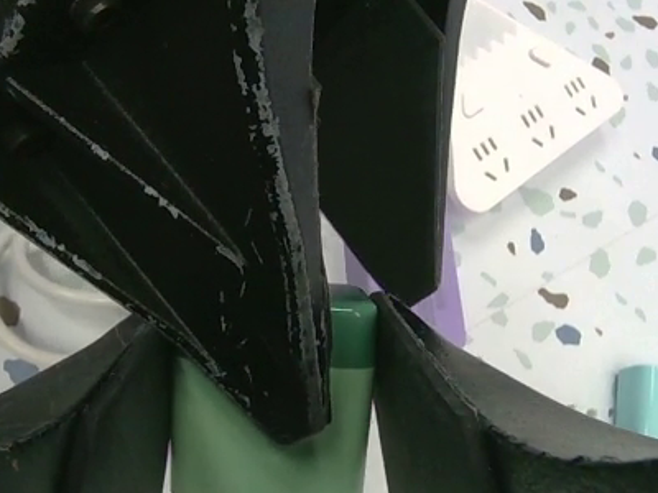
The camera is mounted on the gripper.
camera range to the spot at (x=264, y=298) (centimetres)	10.2
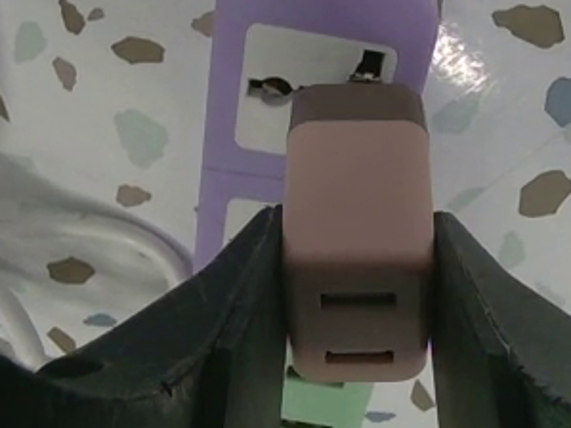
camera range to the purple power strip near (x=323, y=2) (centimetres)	15.5
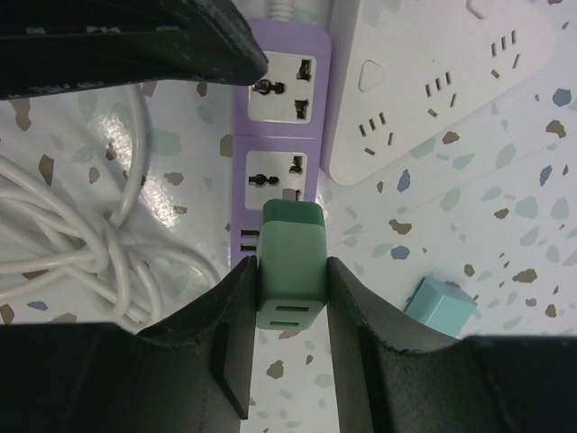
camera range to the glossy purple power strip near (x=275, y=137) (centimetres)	19.0
